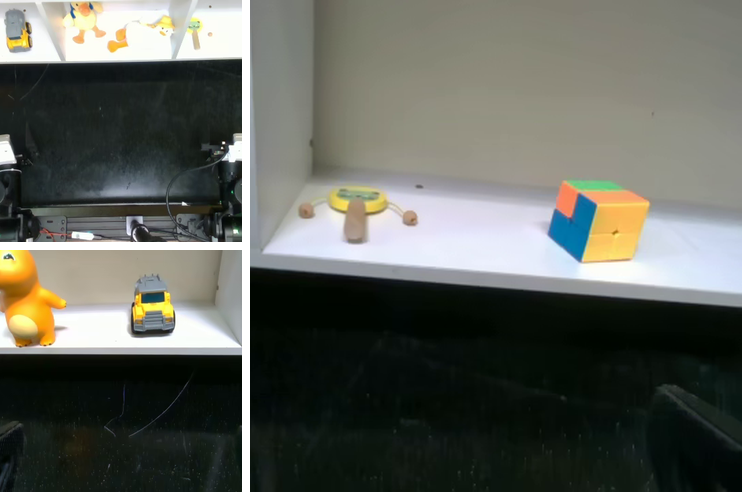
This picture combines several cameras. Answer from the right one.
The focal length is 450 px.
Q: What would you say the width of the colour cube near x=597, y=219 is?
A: 7.2 centimeters
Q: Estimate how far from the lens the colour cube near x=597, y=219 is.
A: 35.0 centimeters
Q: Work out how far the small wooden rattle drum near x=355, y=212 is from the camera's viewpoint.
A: 38.5 centimeters
